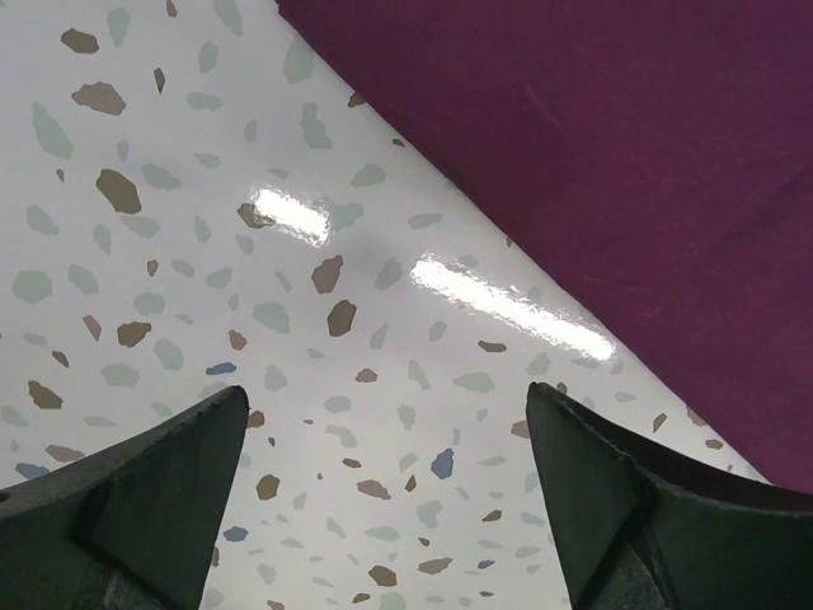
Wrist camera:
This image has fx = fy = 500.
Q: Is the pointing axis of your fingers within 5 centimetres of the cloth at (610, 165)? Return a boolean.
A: false
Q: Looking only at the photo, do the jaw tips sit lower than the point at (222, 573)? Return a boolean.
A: false
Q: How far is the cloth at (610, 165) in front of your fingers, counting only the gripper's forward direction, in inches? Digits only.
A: 3.9
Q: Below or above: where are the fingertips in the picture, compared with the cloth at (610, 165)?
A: below
